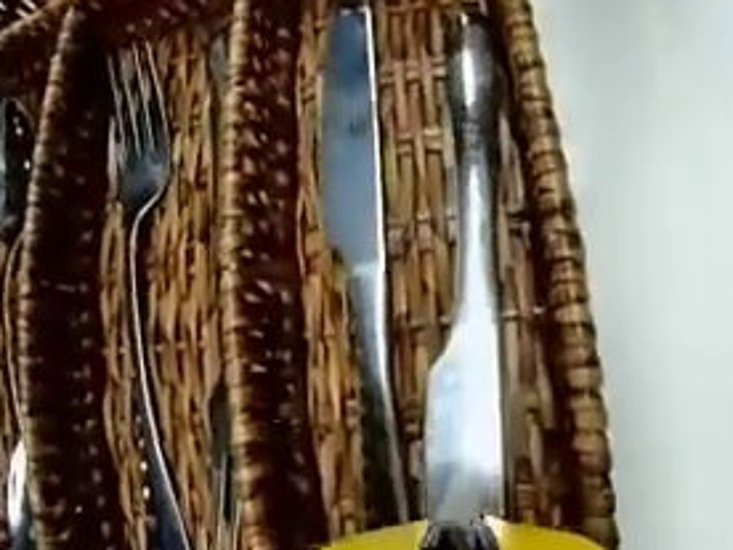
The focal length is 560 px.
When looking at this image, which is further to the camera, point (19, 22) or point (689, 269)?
point (19, 22)

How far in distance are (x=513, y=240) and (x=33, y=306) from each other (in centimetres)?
16.1

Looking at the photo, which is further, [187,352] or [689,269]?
[187,352]

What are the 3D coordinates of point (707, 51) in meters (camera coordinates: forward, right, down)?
(0.167, 0.123, -0.084)

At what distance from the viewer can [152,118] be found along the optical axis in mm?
211

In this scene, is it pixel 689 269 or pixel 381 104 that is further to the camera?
pixel 381 104

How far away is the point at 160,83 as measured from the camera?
214 mm

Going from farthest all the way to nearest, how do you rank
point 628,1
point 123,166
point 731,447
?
1. point 123,166
2. point 628,1
3. point 731,447

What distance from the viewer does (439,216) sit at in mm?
176

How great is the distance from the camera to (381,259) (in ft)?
0.577

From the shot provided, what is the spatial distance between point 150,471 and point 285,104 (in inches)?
5.46

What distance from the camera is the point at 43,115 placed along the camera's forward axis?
0.582ft

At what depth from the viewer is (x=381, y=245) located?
6.96 inches

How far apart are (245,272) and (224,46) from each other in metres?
0.112

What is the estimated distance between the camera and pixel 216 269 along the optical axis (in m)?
0.193

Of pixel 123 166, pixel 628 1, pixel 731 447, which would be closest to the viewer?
pixel 731 447

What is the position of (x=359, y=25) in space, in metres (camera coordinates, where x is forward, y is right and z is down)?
(0.195, -0.004, -0.093)

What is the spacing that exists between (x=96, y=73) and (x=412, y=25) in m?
0.132

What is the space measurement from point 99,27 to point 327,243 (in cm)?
14.1

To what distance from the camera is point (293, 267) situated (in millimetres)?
179

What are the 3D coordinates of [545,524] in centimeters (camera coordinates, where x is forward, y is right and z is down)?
(14.7, 5.1, 7.4)

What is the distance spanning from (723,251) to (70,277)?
0.748 ft

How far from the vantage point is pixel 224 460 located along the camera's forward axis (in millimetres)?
179
